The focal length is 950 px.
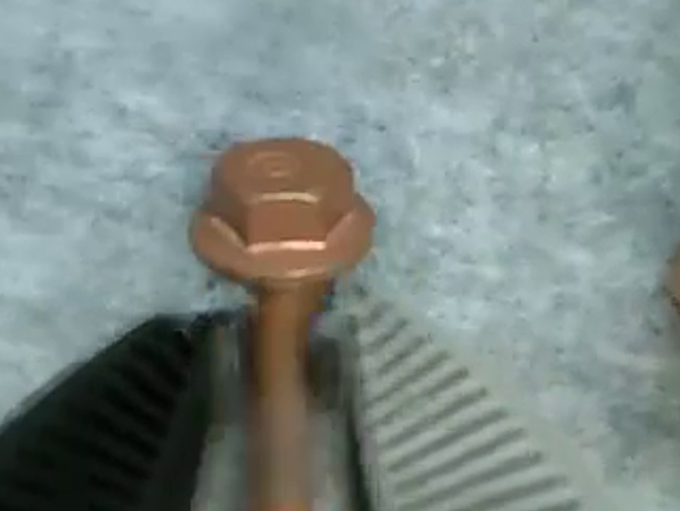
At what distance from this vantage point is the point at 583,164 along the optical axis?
10.9 centimetres

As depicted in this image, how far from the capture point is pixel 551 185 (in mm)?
110

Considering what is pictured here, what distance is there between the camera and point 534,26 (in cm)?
10.1

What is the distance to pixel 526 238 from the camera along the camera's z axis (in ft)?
0.372

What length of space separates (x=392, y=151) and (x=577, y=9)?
0.025m

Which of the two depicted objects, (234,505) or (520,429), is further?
(234,505)

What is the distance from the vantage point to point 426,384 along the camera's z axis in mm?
105

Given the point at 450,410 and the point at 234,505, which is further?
the point at 234,505

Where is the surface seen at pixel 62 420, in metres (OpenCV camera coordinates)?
(-0.029, 0.017, 0.101)

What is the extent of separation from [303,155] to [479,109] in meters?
0.020

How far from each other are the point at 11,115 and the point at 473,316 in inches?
2.34

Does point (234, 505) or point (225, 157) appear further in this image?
point (234, 505)

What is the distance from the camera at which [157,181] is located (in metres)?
0.109

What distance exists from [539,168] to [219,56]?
0.038 m

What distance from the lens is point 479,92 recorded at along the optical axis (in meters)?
0.104

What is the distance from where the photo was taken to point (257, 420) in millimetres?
120

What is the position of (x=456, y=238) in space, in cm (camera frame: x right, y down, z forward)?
(1.4, -0.2, 11.3)

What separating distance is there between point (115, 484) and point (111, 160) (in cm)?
3.5

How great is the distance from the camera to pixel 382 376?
10.6 centimetres

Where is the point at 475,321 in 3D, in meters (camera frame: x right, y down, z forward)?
(0.016, 0.008, 0.119)
